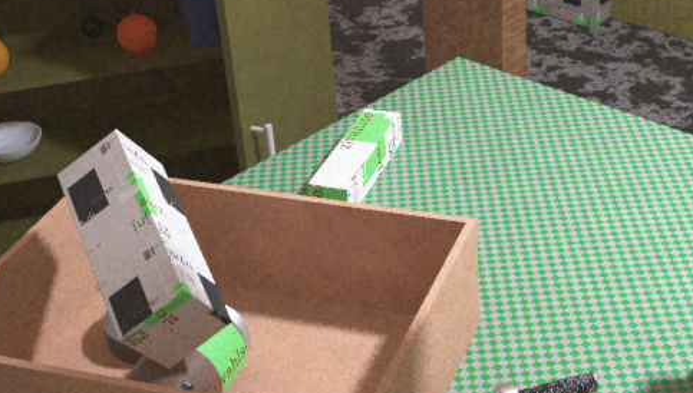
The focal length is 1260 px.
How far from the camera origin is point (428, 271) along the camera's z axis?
119.6cm

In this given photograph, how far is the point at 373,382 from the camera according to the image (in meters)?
1.148

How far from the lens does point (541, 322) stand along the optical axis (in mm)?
1210

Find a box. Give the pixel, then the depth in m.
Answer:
[142,251], 1.047 m

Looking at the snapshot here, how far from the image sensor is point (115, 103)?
237.1cm

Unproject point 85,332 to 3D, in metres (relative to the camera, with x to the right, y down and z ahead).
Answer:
(-0.256, 0.133, 1.250)

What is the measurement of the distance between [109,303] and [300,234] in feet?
0.807

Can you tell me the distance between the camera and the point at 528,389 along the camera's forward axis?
3.553 ft

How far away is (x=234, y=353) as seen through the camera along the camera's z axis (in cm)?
112.2

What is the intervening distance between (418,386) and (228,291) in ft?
1.033

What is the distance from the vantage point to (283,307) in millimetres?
1259

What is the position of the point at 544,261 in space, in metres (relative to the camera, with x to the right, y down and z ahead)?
(0.206, 0.068, 1.298)

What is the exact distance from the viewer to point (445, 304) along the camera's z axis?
1088 mm
